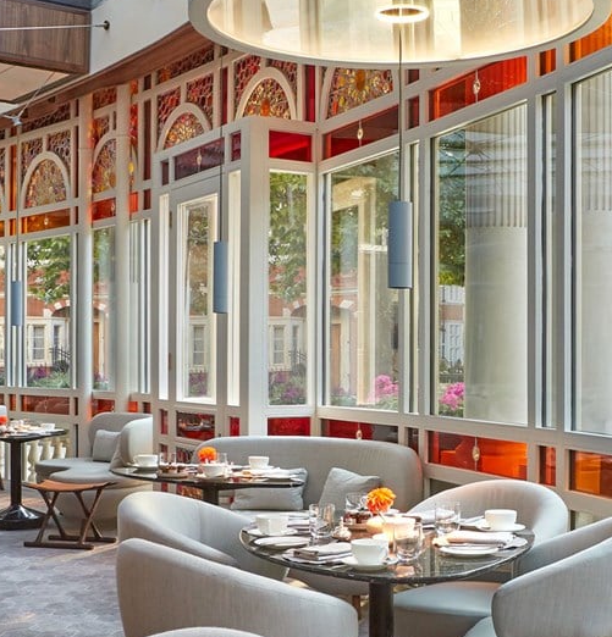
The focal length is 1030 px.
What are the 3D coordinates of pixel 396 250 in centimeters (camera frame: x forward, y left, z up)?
(408, -36, 27)

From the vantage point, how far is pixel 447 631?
150 inches

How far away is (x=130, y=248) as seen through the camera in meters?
10.2

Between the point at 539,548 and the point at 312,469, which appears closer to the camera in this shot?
the point at 539,548

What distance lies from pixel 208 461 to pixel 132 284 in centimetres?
457

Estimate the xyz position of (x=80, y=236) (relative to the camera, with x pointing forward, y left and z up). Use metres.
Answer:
(10.69, 2.33, 0.85)

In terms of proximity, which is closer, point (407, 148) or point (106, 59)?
point (407, 148)

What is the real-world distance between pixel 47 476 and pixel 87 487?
181 centimetres

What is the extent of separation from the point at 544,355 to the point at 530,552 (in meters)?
1.35

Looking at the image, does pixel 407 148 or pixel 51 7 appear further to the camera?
pixel 51 7

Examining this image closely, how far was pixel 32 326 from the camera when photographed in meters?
11.4

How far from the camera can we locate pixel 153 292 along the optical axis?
8.65 meters

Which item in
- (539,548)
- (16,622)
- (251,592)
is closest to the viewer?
(251,592)

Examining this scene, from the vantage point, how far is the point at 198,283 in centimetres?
807

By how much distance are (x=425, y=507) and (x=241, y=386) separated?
273 centimetres

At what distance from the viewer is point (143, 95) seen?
32.4 ft

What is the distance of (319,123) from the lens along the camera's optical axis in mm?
7267

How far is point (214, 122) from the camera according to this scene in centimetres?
878

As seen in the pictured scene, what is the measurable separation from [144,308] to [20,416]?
2.37 m

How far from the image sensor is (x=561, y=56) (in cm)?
478

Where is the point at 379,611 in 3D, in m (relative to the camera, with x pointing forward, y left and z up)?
(3.33, -0.24, -0.95)

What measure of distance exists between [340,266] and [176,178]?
1.93 metres

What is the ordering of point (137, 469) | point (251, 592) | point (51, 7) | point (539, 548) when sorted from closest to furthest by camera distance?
point (251, 592) < point (539, 548) < point (137, 469) < point (51, 7)
